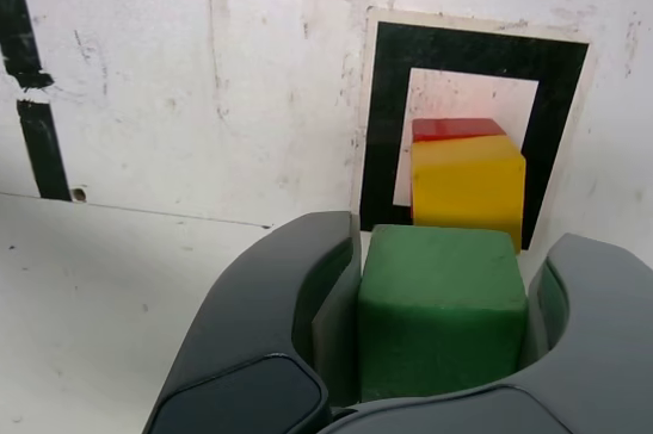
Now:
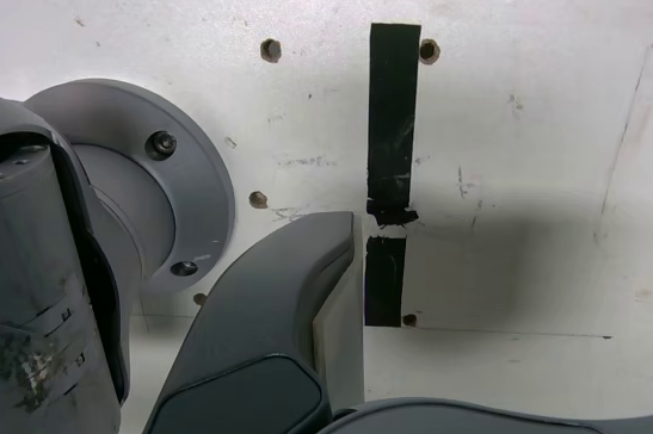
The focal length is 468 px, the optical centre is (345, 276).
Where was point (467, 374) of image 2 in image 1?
[148, 259]
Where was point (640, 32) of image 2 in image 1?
out of view
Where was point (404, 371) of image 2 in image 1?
[89, 250]
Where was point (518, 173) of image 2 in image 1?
[129, 39]
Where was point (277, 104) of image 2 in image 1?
out of view
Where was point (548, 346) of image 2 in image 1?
[213, 232]
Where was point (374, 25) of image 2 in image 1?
out of view
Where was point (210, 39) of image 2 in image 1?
out of view
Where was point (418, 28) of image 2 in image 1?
out of view
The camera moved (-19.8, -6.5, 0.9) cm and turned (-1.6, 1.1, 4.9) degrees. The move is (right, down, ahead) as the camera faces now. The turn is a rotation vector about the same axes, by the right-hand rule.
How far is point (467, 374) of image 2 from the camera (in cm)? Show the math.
In image 1: (148, 259)
Lens distortion: small
Corrected for the turn = (148, 259) rotated by (1.6, -1.1, -4.9) degrees = (136, 263)
Parallax in x = 136 − 467 = -331 px
Pixels from centre = 136 − 345 = -209 px
Depth = (focal length × move right − pixels from centre × move ahead) / parallax = (468 × (-19.8) − (-209) × 0.9) / (-331) = (-9266.4 − (-188.1)) / (-331) = -9078.3 / (-331) = 27.4 cm
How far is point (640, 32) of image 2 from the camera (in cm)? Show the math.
In image 1: out of view, so can't triangulate
Depth ≈ 18.0 cm
